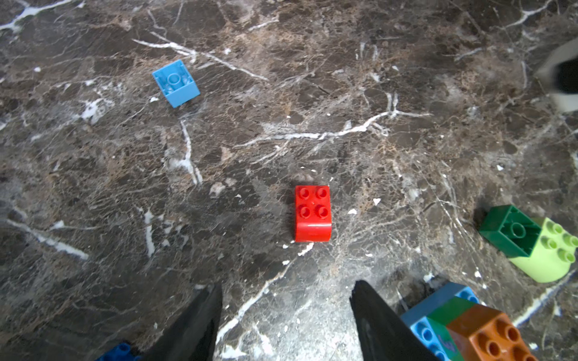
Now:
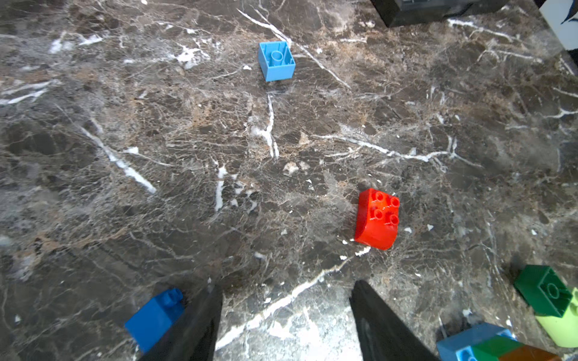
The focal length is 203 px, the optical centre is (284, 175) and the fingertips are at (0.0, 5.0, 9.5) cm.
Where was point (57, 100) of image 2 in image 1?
out of view
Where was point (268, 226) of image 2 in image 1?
[203, 255]
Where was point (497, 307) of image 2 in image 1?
[463, 262]
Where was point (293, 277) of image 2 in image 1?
[237, 297]
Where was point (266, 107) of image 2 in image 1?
[181, 134]
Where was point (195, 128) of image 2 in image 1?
[113, 182]
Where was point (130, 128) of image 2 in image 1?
[51, 204]
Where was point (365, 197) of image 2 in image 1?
[295, 195]
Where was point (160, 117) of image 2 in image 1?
[78, 183]
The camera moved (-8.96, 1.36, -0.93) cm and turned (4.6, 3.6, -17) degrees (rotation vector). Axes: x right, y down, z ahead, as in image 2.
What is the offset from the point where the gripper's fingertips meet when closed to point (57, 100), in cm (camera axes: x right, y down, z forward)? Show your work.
In image 1: out of view, so can't triangulate
Depth by eye ≈ 18.0 cm
Right of the camera ≈ -20.2 cm
Down from the camera ≈ -6.2 cm
Offset = (right, down, depth) - fingertips = (-20.2, -6.2, 18.0) - (0.0, 5.0, 9.5) = (-20.2, -11.2, 8.5) cm
Between the fingers? no
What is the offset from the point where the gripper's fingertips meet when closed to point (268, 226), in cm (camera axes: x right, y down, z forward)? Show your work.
In image 1: (203, 255)
Lens distortion: small
Without the rotation = (203, 255) rotated by (-4.6, -3.6, 17) degrees = (161, 246)
Disparity in x = 161 - 268 = -107 px
Pixels from centre = 161 - 284 = -123 px
Depth = (focal length * move right - pixels from centre * move ahead) / disparity = (203 * (-8.96) - (-123) * (-0.93)) / (-107) = (-1818.88 - 114.39) / (-107) = -1933.27 / (-107) = 18.1 cm
Right of the camera ≈ -1.4 cm
Down from the camera ≈ 4.3 cm
Offset = (right, down, depth) - fingertips = (-1.4, 4.3, 18.1) - (0.0, 5.0, 9.5) = (-1.4, -0.7, 8.6) cm
Between the fingers? no
